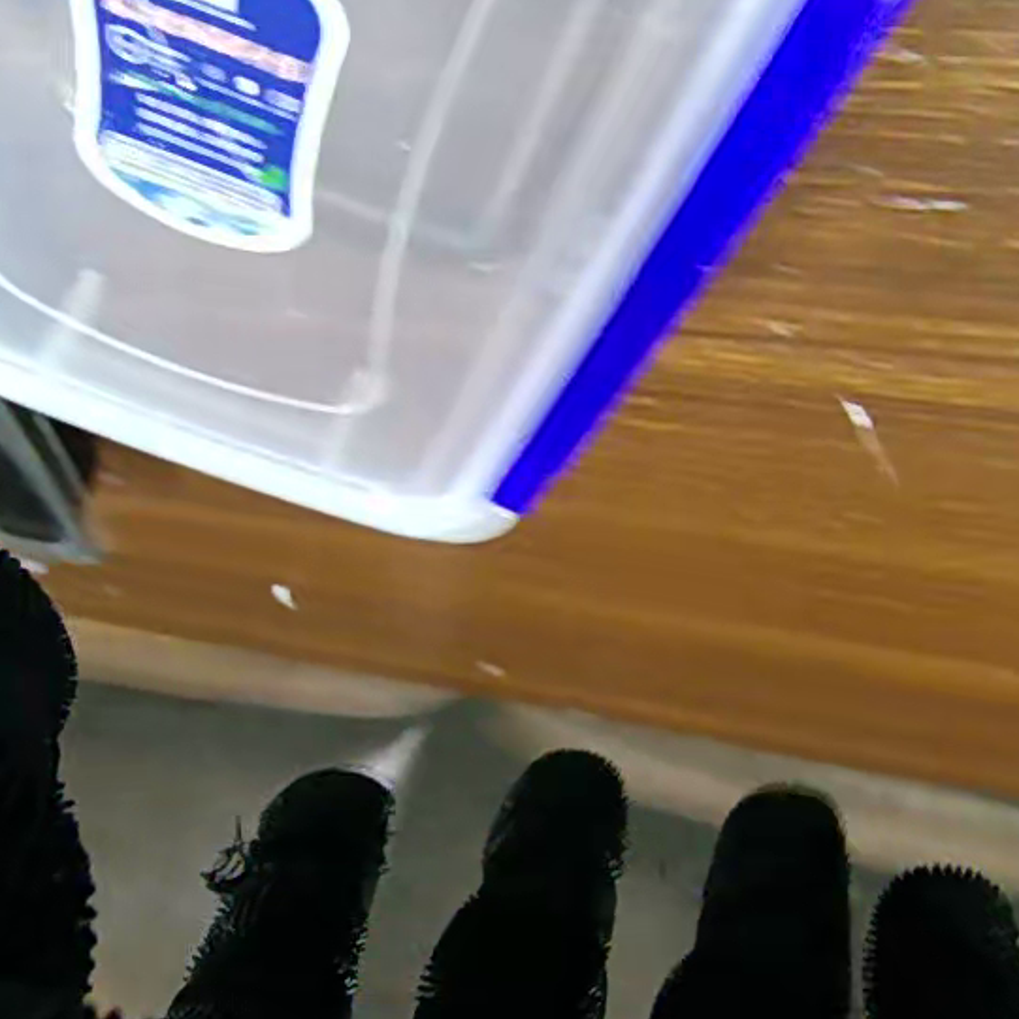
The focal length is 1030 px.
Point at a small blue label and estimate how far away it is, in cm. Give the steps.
Pixel: (210, 29)
Endpoints: (76, 46), (330, 93)
Apparent span = √((330 − 76)² + (93 − 46)²) = 258 px
True span ≈ 3.8 cm
Distance from the camera = focal length × true span / apparent span = 1030 × 3.8 / 258 = 15.2 cm
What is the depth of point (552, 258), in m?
0.153
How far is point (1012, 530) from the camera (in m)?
0.283
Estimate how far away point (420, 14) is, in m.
0.128
